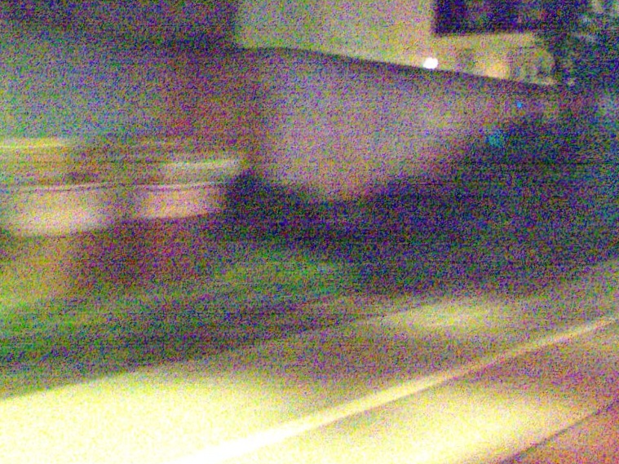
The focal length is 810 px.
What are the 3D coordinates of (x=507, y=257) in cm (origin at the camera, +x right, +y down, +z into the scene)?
(180, 20, 798)

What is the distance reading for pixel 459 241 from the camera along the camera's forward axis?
25.6 ft

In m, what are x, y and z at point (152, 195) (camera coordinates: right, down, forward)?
(-1.00, -0.22, 5.10)

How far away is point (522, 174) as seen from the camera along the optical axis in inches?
368

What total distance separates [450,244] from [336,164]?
122cm

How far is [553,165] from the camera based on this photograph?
939 centimetres

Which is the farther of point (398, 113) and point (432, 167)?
point (432, 167)

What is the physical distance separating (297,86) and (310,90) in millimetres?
176

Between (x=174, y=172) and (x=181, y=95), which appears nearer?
(x=174, y=172)

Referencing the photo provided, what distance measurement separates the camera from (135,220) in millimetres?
5207

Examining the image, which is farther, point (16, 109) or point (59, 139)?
point (16, 109)

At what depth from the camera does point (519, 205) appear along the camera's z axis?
29.0 feet

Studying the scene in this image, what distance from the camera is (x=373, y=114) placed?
813 cm

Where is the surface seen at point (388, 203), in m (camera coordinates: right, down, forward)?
(0.75, -0.28, 8.13)

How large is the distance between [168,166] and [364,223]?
2705mm

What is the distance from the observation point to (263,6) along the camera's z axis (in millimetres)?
21906

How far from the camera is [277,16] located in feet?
73.5

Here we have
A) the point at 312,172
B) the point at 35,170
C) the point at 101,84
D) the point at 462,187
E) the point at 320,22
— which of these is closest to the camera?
the point at 35,170

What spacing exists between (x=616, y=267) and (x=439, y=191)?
68.7 inches

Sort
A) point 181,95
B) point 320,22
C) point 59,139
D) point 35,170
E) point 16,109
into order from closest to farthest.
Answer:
point 35,170, point 59,139, point 16,109, point 181,95, point 320,22

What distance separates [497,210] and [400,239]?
62.1 inches

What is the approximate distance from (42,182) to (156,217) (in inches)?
33.0

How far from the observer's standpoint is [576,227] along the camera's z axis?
30.3 ft
